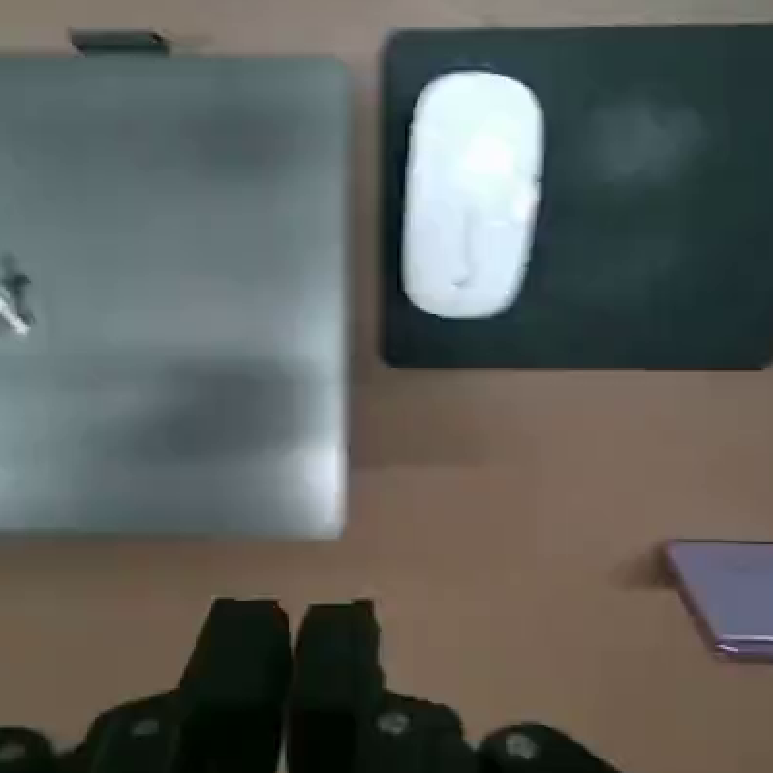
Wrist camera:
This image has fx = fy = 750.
The real width of the white mouse is roughly 6 cm.
A string stretched from the grey laptop at pixel (33, 293) to the white mouse at pixel (475, 216) would measure 20 cm.
Looking through the camera, the white mouse is about 34 cm away.
